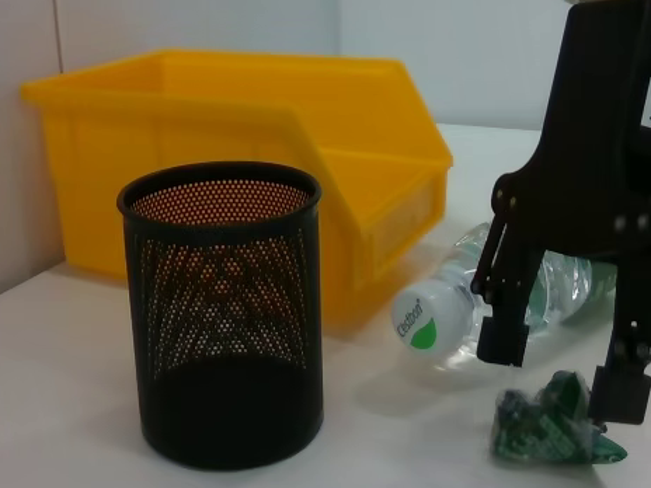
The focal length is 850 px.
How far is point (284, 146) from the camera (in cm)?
41.5
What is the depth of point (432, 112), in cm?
86.7
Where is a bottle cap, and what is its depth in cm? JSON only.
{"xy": [431, 314], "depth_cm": 37.6}
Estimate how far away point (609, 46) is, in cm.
28.7
